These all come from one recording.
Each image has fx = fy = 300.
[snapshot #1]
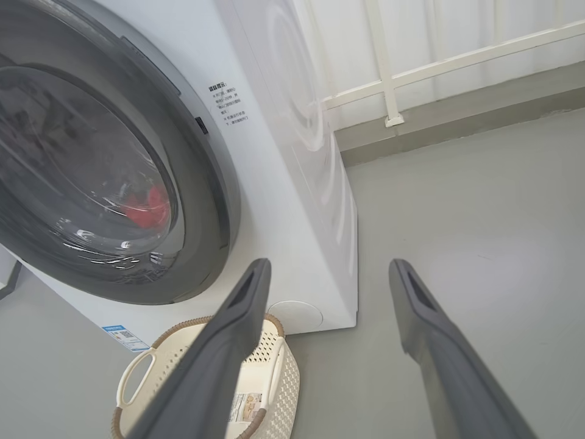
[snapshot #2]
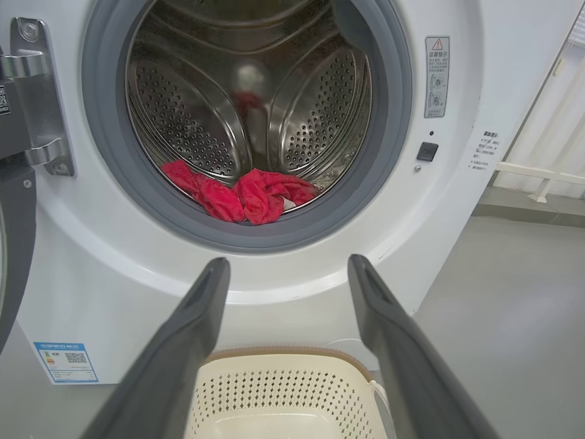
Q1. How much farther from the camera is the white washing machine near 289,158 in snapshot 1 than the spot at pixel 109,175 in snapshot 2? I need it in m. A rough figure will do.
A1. 0.11 m

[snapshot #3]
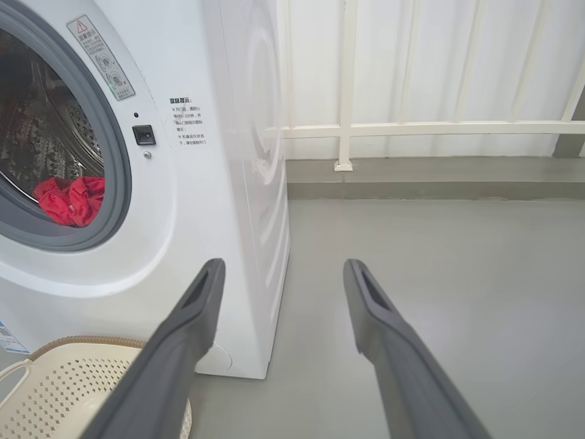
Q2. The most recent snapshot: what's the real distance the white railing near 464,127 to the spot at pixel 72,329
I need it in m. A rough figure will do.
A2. about 1.40 m

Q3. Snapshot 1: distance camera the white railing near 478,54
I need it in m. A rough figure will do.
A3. about 1.09 m

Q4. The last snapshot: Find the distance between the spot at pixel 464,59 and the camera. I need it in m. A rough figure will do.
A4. about 1.14 m

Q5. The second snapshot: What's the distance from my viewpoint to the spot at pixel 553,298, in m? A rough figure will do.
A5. about 1.03 m

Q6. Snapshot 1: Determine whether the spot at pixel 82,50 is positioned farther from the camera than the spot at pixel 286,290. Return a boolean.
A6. false

